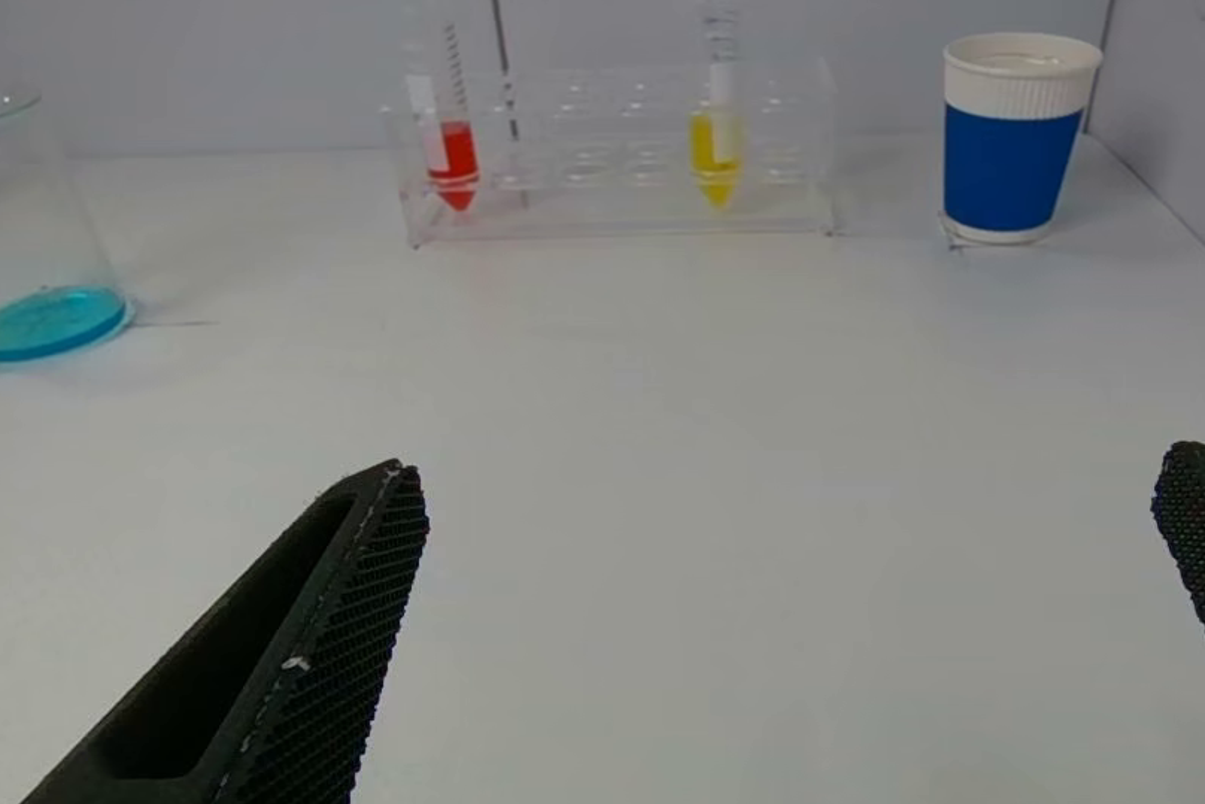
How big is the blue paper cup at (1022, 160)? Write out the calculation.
Actual size ~ 11.0 cm
Opposite edges: (1021, 242), (1024, 34)
Apparent size = sqrt((1024 - 1021)**2 + (242 - 34)**2) = 208 px
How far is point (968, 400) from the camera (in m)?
0.40
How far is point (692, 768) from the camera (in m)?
0.26
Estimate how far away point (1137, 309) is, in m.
0.46
